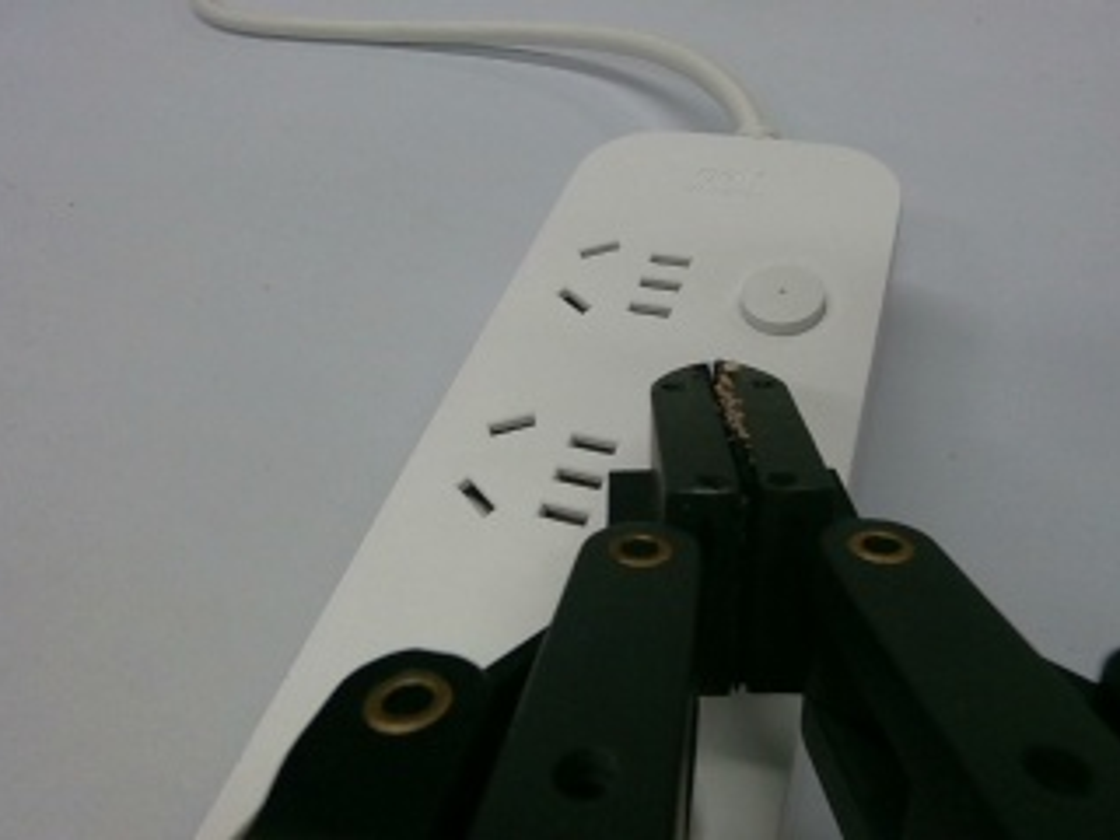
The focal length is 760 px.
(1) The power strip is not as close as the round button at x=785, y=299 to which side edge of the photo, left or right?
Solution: Right
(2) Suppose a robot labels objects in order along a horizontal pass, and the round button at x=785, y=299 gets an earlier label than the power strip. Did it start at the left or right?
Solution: Right
